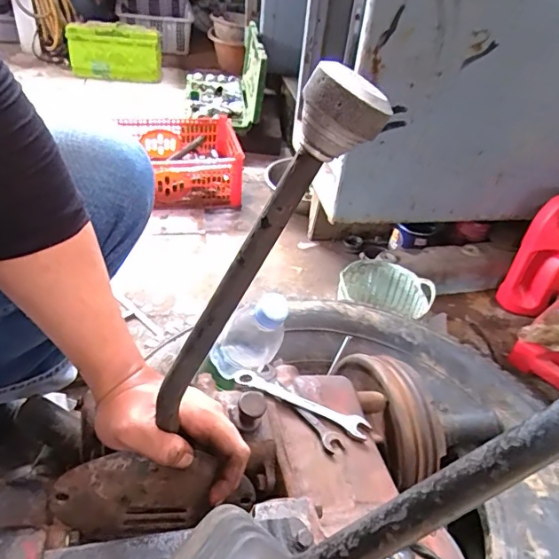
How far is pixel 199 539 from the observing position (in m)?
0.320

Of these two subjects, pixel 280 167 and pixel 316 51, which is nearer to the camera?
pixel 316 51

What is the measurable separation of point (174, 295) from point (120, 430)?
693mm

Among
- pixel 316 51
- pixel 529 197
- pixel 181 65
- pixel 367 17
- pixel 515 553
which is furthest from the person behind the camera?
pixel 181 65

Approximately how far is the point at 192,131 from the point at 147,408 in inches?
45.88

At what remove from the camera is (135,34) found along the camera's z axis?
1.719 m

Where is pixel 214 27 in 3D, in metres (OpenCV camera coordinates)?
(-0.251, -0.972, 1.904)

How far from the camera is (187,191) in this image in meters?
1.266

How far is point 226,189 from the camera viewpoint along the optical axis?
129.8 centimetres

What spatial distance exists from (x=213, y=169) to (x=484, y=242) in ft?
2.247

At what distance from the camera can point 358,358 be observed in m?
0.668

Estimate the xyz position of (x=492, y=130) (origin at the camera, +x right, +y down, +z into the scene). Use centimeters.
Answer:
(39.5, -27.6, 92.0)

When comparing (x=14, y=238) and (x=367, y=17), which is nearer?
(x=14, y=238)

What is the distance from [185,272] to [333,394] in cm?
64.0

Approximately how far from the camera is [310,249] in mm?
1225

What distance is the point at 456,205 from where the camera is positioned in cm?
100.9

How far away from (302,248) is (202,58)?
121.2 centimetres

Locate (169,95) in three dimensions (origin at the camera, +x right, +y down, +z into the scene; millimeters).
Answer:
(-385, -642, 1726)

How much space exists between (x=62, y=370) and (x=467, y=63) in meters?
0.768

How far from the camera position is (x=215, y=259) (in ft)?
3.836

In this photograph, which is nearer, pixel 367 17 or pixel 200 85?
pixel 367 17

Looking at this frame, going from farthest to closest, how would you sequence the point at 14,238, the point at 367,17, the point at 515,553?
the point at 367,17
the point at 515,553
the point at 14,238

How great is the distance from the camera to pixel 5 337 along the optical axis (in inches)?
21.06
